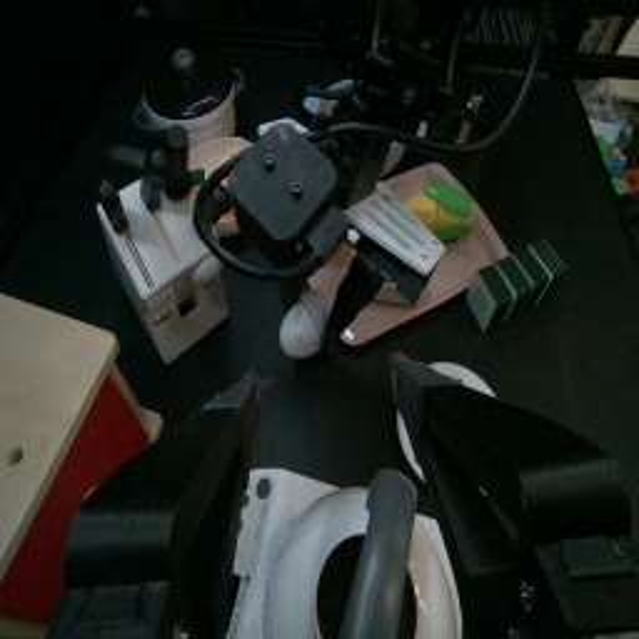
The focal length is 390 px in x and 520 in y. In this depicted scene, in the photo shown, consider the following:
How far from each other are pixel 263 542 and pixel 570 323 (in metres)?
0.366

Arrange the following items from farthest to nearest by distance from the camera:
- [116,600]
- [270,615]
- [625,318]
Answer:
[625,318]
[270,615]
[116,600]

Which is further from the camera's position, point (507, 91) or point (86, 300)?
point (507, 91)

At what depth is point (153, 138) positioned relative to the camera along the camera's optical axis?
0.522 meters

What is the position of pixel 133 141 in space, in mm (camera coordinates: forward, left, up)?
(550, 265, 193)

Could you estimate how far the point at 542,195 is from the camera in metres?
0.521

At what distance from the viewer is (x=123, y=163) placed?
1.558 feet

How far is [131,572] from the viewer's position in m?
0.069

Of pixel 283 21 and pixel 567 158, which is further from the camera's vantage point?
pixel 283 21

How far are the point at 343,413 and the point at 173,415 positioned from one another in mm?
158

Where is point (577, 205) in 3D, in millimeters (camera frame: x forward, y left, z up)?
(512, -340, 116)

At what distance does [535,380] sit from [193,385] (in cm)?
34.0

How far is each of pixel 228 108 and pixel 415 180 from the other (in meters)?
0.261

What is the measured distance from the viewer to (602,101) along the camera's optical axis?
39.89 inches

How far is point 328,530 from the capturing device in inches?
8.49

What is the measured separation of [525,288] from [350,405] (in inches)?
8.01

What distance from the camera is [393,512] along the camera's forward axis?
18.3cm

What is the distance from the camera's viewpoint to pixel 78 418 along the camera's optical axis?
24.2 cm

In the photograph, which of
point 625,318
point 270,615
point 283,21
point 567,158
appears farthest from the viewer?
point 283,21

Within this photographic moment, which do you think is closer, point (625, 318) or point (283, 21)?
point (625, 318)

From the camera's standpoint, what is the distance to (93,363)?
10.07 inches

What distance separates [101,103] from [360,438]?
0.549 m

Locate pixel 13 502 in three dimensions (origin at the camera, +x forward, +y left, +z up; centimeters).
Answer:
(22.0, 17.4, -7.7)
